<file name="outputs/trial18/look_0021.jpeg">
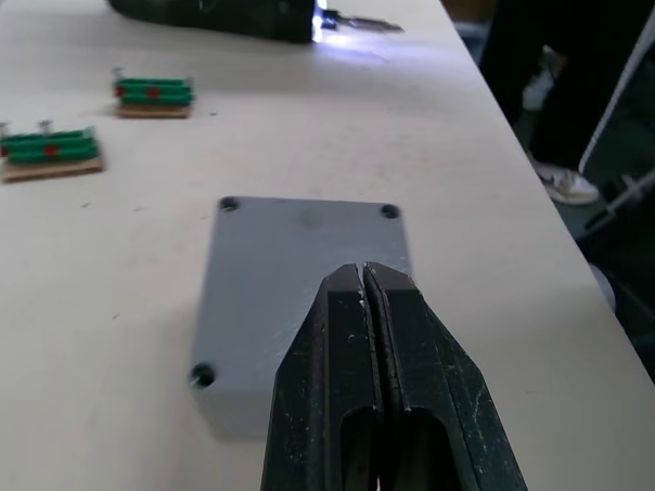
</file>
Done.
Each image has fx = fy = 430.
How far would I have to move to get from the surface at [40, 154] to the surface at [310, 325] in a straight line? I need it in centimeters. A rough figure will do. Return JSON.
{"estimate_cm": 23}
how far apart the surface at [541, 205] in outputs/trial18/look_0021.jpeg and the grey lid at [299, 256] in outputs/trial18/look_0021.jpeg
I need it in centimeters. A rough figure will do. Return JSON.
{"estimate_cm": 18}
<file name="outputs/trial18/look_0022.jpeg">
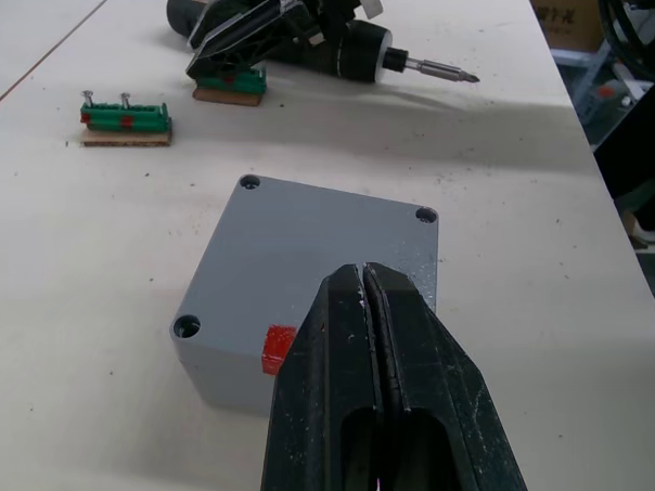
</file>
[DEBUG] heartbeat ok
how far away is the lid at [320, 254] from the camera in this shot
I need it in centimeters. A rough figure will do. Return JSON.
{"estimate_cm": 14}
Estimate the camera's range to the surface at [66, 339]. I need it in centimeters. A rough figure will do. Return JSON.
{"estimate_cm": 17}
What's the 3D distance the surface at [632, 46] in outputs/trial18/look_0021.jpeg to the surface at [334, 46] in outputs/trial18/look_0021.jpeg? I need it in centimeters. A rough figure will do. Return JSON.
{"estimate_cm": 107}
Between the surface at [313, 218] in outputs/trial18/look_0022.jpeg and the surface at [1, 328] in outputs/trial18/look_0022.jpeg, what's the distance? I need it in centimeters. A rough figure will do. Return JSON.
{"estimate_cm": 14}
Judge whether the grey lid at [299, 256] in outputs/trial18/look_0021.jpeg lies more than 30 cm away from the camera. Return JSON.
{"estimate": false}
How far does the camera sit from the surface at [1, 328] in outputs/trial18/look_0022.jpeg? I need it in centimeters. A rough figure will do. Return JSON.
{"estimate_cm": 18}
